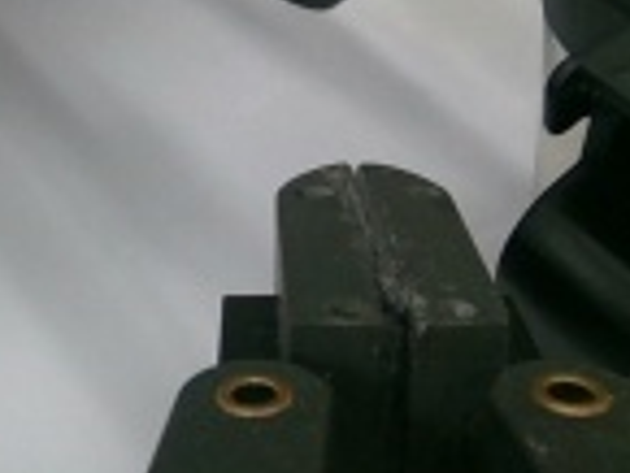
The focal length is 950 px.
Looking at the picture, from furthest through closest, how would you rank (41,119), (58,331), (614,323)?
(41,119), (58,331), (614,323)

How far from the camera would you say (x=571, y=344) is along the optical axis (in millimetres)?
83

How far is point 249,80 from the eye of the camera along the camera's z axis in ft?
0.679

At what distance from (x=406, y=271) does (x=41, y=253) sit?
12.8 centimetres

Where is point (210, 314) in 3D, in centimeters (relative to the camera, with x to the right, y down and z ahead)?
(-2.0, 1.5, 18.0)

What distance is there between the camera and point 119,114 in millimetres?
208

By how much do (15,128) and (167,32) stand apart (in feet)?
0.135

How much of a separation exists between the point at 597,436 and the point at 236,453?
0.083 feet

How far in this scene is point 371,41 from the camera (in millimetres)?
207

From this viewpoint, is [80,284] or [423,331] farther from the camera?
[80,284]

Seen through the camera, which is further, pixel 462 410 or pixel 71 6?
pixel 71 6

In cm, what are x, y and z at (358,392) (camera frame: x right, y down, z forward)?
(0.3, 1.3, 7.9)

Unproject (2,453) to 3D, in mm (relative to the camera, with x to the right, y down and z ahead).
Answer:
(-58, 40, 174)

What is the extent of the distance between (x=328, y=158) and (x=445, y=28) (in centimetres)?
4.1

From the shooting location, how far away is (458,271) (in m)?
0.084

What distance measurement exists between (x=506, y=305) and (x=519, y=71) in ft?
0.404

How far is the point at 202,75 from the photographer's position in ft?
0.689

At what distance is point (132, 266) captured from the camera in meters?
0.189

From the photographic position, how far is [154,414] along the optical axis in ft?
0.568

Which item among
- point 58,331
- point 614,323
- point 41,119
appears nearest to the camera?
point 614,323

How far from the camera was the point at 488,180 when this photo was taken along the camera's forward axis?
18.6 cm

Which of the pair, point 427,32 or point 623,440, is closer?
point 623,440
